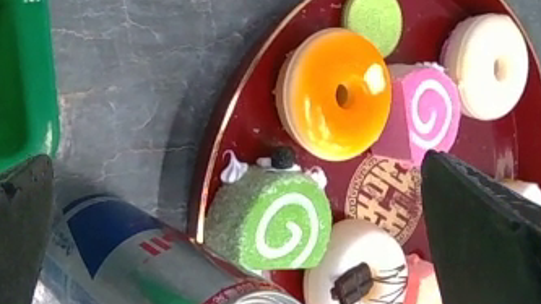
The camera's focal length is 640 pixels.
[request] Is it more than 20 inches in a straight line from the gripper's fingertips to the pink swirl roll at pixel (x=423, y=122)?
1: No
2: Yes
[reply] 1
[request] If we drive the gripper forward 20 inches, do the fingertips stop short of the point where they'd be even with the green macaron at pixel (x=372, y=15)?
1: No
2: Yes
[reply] 1
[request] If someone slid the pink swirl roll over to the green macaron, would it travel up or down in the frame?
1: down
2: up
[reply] 2
